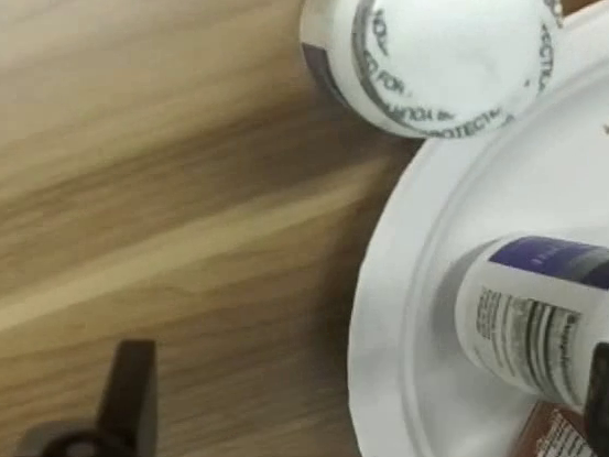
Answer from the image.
Estimate the distance that separates the spot at pixel (253, 90) and the spot at pixel (588, 420). I need it in meters. Round it. Tell me briefly.
=> Close to 0.13 m.
From the camera's point of view, is the spot at pixel (129, 256) more than 0.6 m away?
=> No.
how far away is the spot at pixel (588, 420) from the camera in this shot
I need it in meters. Round it. Tell me briefly.
=> I'd say 0.17 m.
What's the distance from my viewpoint to the spot at pixel (51, 248) in meters? Round it. Tell me briefly.
=> Close to 0.25 m.
What distance is the spot at pixel (253, 90) from the camera at in meters? Round it. Tell me briefly.
=> About 0.24 m from the camera.
Camera distance of the spot at pixel (208, 140) in meters? Round it. Tell me briefly.
=> Maybe 0.25 m.
How far off is the spot at pixel (39, 192) from the spot at pixel (129, 256) in meters? Round it. Tell me briefly.
=> ~0.03 m
Find the distance between the spot at pixel (51, 248) and the spot at pixel (208, 140). I need it in meters. Round it. Tell me briefly.
=> About 0.06 m, straight-line.
